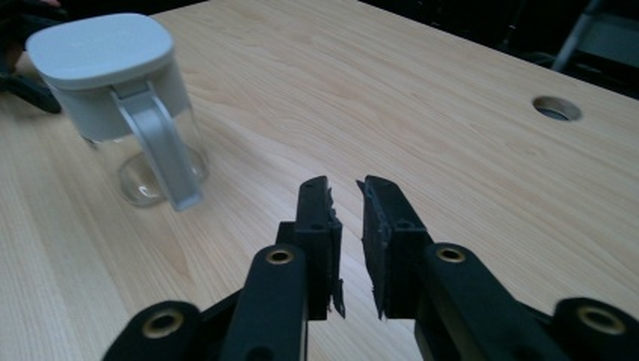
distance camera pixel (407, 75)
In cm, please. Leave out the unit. 40.7
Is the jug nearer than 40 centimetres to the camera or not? yes
